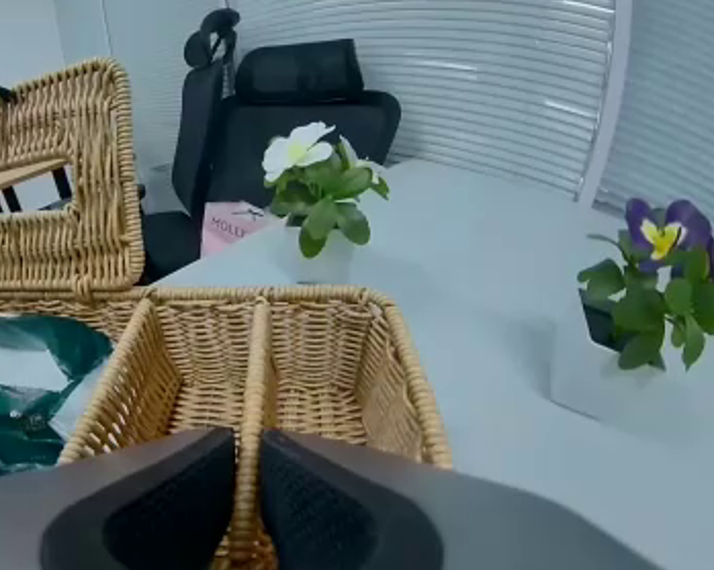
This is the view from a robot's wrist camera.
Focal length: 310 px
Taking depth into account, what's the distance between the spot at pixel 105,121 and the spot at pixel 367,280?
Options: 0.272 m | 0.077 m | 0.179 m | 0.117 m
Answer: 0.272 m
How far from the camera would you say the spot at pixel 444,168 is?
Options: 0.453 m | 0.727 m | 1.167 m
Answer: 0.727 m
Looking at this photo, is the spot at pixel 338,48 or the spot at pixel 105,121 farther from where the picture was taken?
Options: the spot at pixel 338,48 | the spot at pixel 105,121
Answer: the spot at pixel 338,48
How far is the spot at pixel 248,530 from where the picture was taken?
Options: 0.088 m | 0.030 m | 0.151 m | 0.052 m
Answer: 0.088 m
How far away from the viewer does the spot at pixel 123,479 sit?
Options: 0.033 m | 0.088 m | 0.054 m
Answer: 0.054 m
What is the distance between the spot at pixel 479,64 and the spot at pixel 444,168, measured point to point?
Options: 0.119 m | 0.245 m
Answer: 0.245 m
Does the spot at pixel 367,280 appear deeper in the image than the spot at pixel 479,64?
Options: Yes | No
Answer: No
